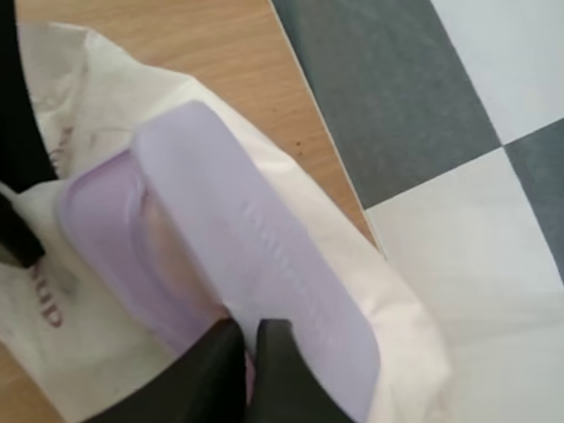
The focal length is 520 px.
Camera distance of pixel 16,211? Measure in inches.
5.3

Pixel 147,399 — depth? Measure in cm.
7.8

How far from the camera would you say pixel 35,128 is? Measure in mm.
134

